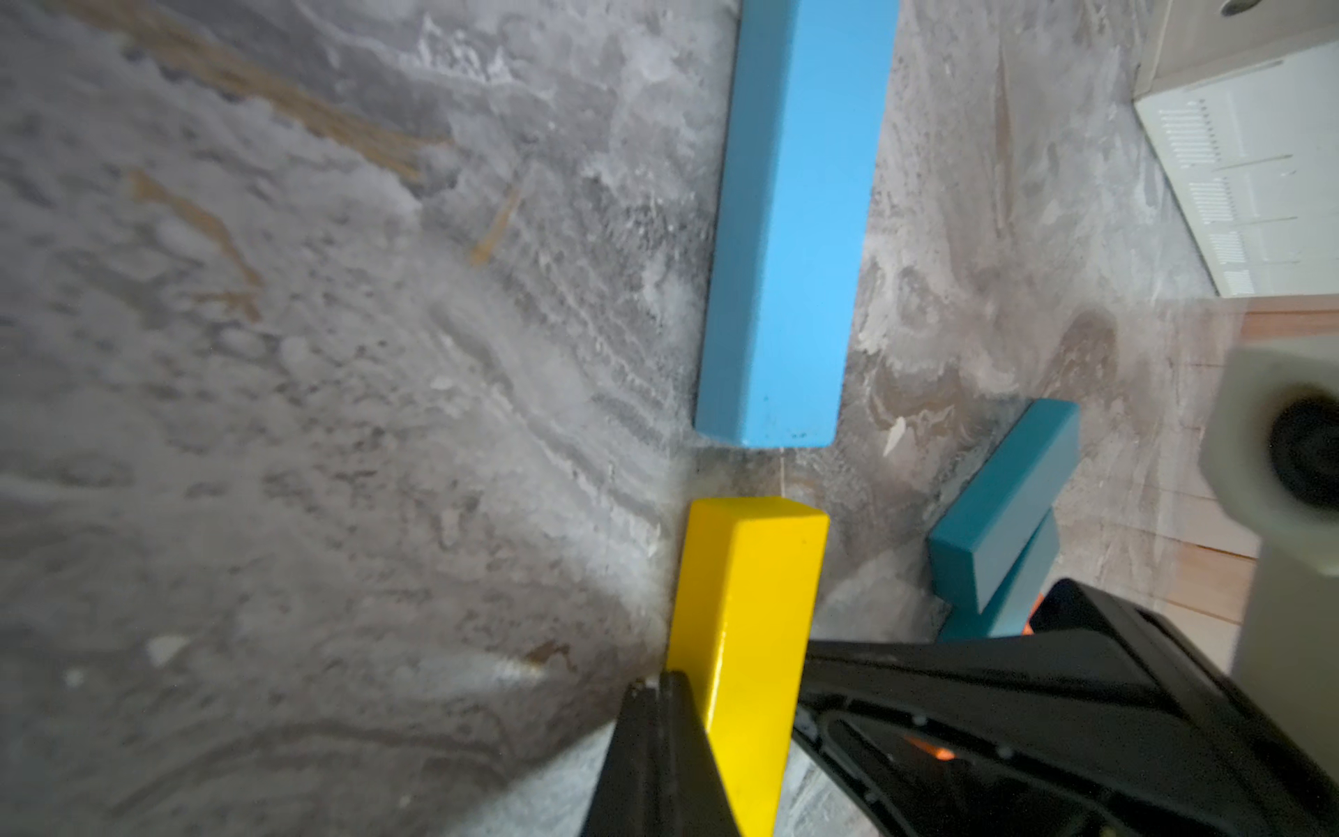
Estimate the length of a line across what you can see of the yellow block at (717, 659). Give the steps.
True span ≈ 2.8 cm
Endpoints: (668, 650), (800, 674)
Span in pixels = √((800 - 668)² + (674 - 650)²) = 134 px
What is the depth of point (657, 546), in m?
0.096
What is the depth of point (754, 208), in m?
0.081
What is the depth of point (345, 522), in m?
0.065
